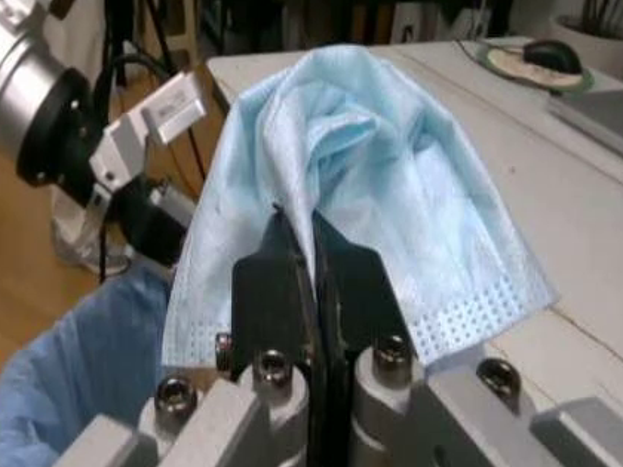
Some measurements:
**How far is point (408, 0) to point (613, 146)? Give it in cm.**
112.4

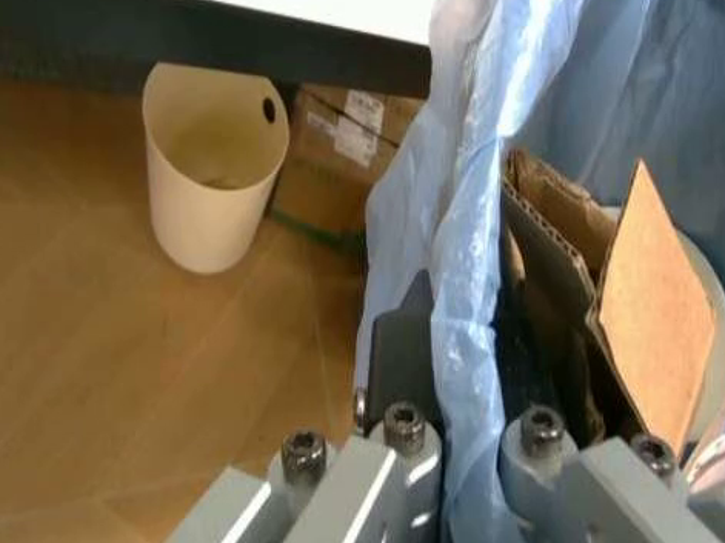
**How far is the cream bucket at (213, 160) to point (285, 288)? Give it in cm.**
23.3

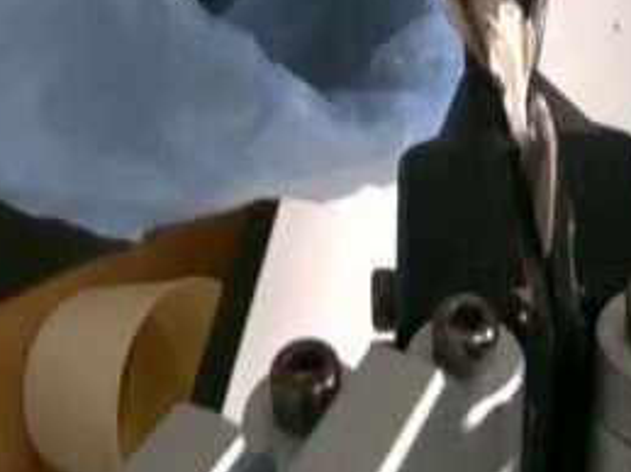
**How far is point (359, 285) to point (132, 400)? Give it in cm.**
78.9

